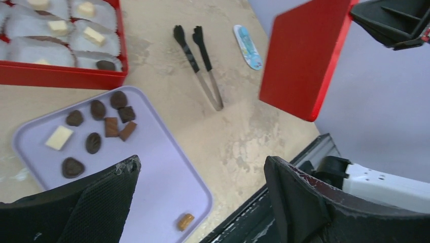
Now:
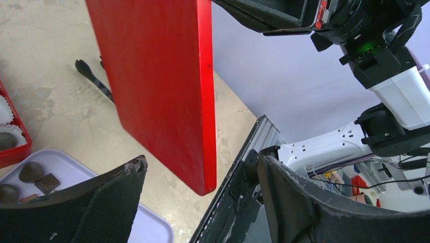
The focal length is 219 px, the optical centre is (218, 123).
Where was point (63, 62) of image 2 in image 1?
[164, 25]
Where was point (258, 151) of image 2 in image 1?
[314, 163]
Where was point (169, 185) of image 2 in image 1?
[220, 160]
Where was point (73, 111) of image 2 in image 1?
[161, 66]
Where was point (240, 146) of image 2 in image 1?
[295, 153]
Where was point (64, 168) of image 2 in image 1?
[141, 107]
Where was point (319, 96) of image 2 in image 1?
[402, 126]
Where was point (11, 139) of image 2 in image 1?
[112, 68]
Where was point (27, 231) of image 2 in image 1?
on the gripper
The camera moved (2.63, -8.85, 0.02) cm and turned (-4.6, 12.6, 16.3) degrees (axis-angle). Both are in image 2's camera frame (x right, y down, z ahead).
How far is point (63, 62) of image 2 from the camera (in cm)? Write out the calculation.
Same point in image 1: (164, 25)
Lens distortion: small
With the camera's turn undone = (164, 25) rotated by (4.6, -12.6, -16.3) degrees = (73, 21)
Shift in y = 21 − 62 = -41 px
Pixels from centre = 21 − 123 = -102 px
Depth = (focal length × move down − pixels from centre × move ahead) ÷ shift = (219 × (-8.85) − (-102) × 0.02) ÷ (-41) = (-1938.15 − (-2.04)) ÷ (-41) = -1936.11 ÷ (-41) = 47.2 cm
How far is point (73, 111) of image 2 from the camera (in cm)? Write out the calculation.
Same point in image 1: (161, 66)
Lens distortion: small
With the camera's turn undone = (161, 66) rotated by (4.6, -12.6, -16.3) degrees = (85, 68)
Shift in y = 68 − 111 = -43 px
Pixels from centre = 68 − 123 = -55 px
Depth = (focal length × move down − pixels from centre × move ahead) ÷ shift = (219 × (-8.85) − (-55) × 0.02) ÷ (-43) = (-1938.15 − (-1.1)) ÷ (-43) = -1937.05 ÷ (-43) = 45.0 cm
